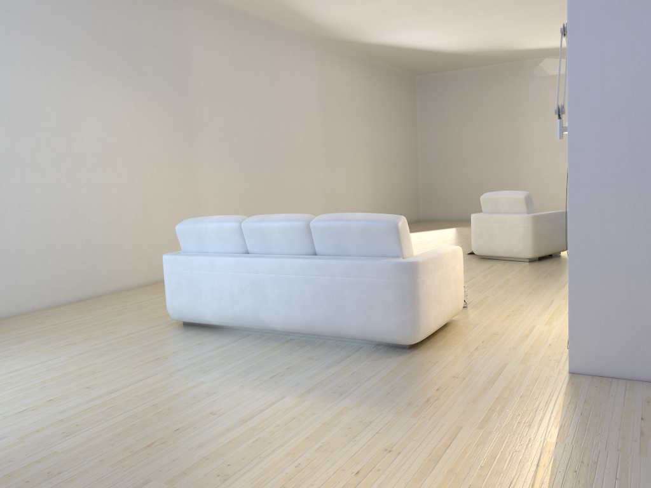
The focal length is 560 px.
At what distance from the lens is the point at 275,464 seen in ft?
7.05

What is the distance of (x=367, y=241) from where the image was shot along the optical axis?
358 centimetres

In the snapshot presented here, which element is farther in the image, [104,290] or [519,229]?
[519,229]

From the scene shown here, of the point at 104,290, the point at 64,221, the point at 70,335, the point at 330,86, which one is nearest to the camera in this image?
the point at 70,335

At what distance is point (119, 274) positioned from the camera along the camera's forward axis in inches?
243

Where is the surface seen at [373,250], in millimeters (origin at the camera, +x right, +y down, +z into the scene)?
(305, 42, 3587)

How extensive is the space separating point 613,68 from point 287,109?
6704 mm

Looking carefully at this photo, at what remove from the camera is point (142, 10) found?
639cm

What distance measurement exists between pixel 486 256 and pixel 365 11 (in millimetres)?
4081

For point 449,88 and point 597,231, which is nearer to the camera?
point 597,231

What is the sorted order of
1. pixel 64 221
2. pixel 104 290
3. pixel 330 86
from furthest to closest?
1. pixel 330 86
2. pixel 104 290
3. pixel 64 221

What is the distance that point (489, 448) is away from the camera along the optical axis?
2.19 meters

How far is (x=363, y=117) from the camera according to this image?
11.3 meters

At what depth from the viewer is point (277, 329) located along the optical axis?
12.9 feet

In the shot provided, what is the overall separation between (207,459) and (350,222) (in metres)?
1.80

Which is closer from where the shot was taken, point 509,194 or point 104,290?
point 104,290

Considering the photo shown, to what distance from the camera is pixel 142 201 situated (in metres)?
6.42

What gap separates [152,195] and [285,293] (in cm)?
337

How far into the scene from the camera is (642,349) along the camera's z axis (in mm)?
2789

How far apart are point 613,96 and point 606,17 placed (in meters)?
0.38

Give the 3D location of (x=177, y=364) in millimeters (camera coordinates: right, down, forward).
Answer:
(-910, 739, 3457)

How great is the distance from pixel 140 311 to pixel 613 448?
159 inches

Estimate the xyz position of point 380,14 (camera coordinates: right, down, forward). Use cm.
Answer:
(84, -350, 862)
